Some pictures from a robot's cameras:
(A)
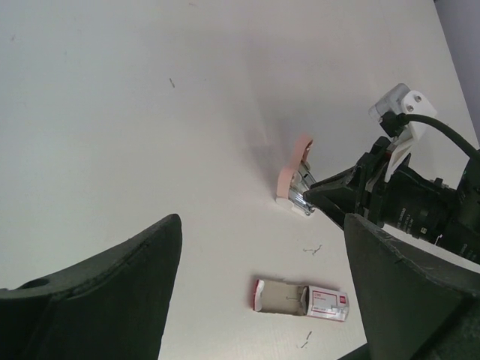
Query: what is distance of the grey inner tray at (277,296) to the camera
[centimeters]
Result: 41.1
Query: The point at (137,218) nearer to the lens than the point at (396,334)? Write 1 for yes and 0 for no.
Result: 0
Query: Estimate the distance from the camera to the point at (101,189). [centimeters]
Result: 36.0
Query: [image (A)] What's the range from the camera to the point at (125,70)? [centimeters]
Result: 40.2
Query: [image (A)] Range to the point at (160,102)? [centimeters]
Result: 41.1
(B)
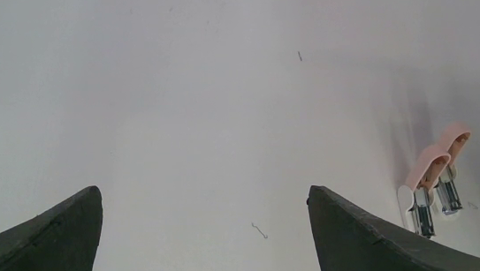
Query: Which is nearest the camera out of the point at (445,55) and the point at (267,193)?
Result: point at (267,193)
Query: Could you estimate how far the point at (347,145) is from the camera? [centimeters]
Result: 44.3
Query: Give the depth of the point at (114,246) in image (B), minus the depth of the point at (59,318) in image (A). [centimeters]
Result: 29.9
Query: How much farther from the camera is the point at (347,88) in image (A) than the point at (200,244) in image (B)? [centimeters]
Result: 18.2
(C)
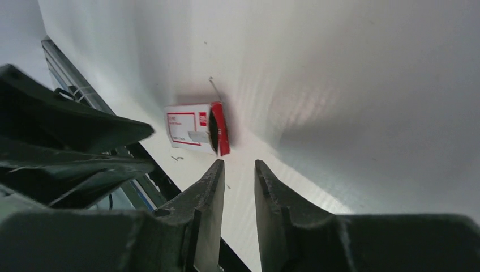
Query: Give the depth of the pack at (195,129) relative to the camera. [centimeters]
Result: 18.5
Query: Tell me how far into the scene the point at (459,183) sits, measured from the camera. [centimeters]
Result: 9.2
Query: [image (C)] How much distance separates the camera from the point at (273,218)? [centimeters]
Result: 6.7
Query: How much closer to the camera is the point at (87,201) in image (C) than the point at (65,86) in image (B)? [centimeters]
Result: 20.1
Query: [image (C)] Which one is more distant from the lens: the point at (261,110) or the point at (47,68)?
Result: point at (47,68)
